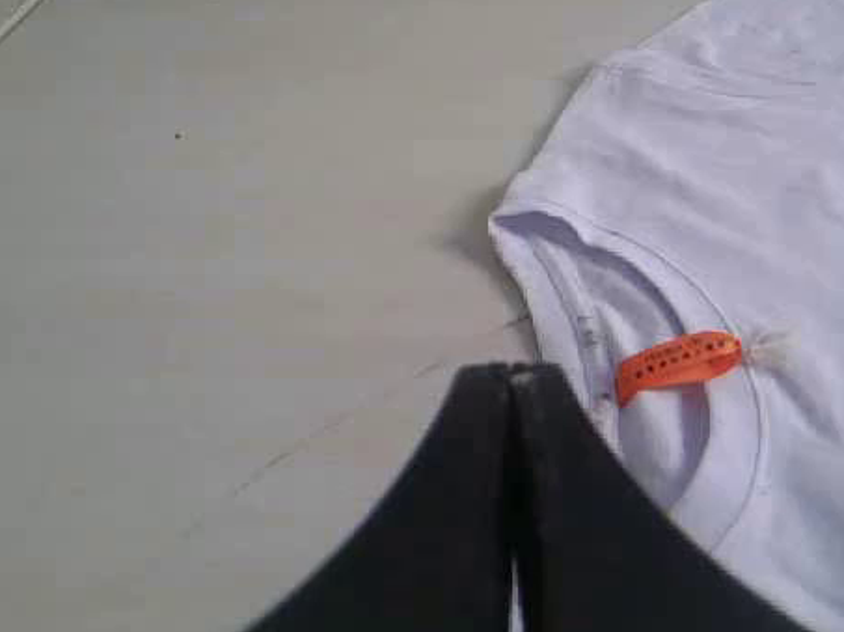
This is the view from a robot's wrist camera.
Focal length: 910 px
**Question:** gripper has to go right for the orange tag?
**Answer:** yes

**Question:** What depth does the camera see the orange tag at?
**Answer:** 34.8 centimetres

